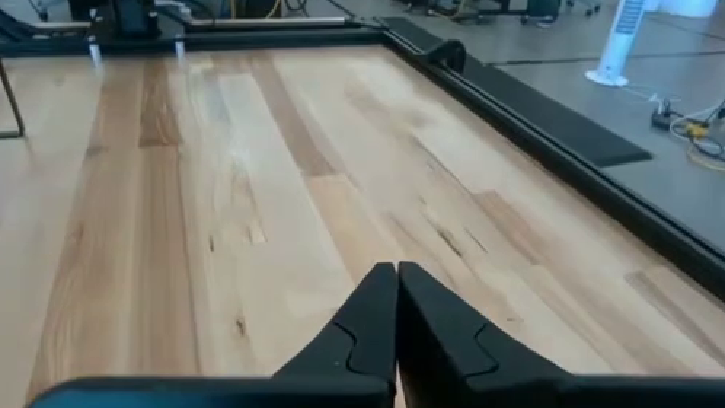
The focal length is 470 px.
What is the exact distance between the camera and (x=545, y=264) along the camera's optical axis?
1.054 feet

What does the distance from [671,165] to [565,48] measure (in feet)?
6.91

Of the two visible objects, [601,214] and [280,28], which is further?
[280,28]

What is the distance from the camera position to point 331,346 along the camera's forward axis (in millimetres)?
65

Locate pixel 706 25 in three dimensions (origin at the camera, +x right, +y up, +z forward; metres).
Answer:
(3.551, 1.844, 4.991)

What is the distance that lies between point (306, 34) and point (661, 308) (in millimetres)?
597

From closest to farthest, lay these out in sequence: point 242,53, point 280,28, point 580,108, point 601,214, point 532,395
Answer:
1. point 532,395
2. point 601,214
3. point 242,53
4. point 280,28
5. point 580,108

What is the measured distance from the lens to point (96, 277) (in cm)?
28.1

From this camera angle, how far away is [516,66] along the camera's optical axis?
3.81 m

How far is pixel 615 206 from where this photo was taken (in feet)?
1.25

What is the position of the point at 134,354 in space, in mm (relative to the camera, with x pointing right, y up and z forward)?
(-116, -77, 236)

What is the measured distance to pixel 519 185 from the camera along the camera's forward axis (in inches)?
15.96

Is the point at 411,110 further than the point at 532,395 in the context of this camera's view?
Yes

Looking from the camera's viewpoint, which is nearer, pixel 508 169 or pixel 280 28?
pixel 508 169

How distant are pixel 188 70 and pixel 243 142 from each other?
0.21 metres

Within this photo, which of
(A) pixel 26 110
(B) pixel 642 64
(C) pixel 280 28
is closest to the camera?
(A) pixel 26 110

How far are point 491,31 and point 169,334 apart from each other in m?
4.95

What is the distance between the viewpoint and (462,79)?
60.3cm

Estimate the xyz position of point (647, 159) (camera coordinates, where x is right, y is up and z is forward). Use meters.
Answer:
(1.521, 0.238, 2.573)

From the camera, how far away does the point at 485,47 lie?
4.17m

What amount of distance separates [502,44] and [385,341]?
182.89 inches

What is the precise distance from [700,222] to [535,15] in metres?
3.61

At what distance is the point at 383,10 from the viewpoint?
16.114ft
